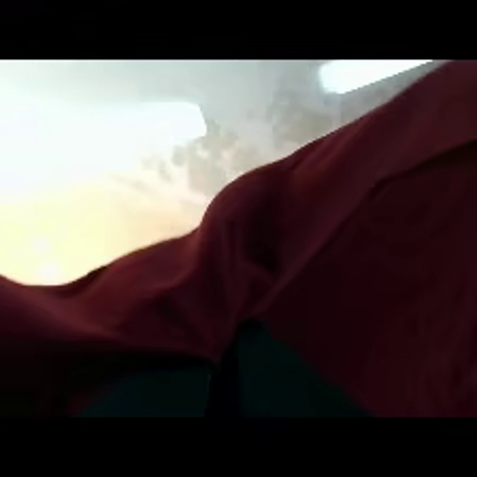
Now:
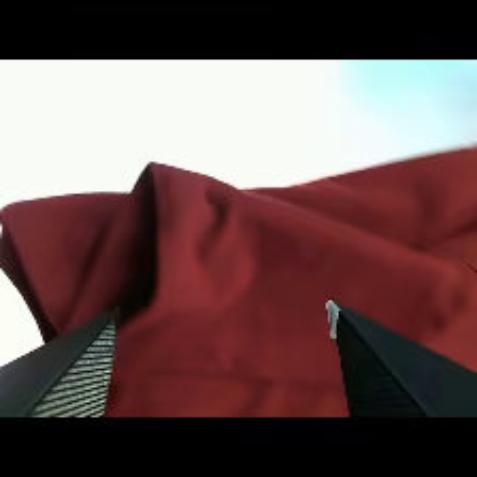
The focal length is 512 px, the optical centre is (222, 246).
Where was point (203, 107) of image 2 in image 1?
[70, 147]
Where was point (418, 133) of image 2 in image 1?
[262, 142]
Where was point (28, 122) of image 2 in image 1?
out of view
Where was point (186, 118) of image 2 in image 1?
[56, 158]
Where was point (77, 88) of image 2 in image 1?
out of view
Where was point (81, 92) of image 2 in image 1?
out of view
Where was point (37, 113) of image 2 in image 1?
out of view
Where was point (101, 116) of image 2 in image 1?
out of view
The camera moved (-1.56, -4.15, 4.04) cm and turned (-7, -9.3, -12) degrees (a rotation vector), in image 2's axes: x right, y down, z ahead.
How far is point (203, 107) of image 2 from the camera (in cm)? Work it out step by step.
Match in image 1: (70, 147)
Lens distortion: small
Corrected for the turn = (70, 147) rotated by (7, 9.3, 12) degrees = (183, 63)
Shift in y = 63 - 107 = -44 px
Pixels from centre = 63 - 246 = -183 px
Depth = (focal length × move down - pixels from centre × move ahead) / shift = (512 × (-4.15) - (-183) × 4.04) / (-44) = (-2124.8 - (-739.32)) / (-44) = -1385.48 / (-44) = 31.5 cm
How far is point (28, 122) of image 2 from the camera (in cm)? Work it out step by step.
Match in image 1: out of view, so can't triangulate
Estimated depth ≈ 28.1 cm
